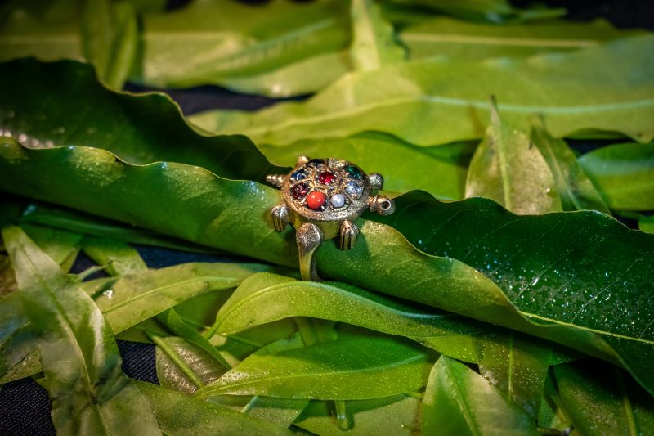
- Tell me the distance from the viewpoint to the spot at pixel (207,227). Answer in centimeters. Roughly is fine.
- 16 cm
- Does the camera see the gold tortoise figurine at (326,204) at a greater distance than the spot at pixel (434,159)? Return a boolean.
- false
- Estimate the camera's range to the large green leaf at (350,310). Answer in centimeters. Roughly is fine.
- 15 cm
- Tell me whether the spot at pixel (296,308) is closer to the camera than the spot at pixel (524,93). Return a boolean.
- true
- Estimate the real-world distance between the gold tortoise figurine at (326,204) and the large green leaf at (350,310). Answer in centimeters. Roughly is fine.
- 2 cm
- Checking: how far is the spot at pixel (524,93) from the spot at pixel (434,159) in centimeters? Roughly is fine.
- 3 cm
